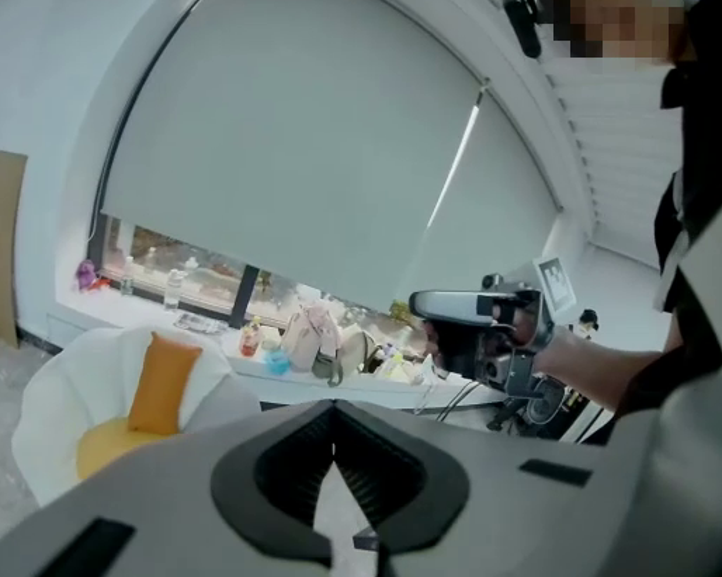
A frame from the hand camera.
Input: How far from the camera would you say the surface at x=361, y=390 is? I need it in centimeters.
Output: That's 123.8 centimeters.
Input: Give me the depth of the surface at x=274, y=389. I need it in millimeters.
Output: 994 millimeters from the camera.
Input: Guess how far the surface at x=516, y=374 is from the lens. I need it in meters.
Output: Roughly 0.184 meters from the viewpoint.
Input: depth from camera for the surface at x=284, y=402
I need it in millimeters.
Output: That's 1044 millimeters.
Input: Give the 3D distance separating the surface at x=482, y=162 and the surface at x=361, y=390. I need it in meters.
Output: 1.766 meters or so.
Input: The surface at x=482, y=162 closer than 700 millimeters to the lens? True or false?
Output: false
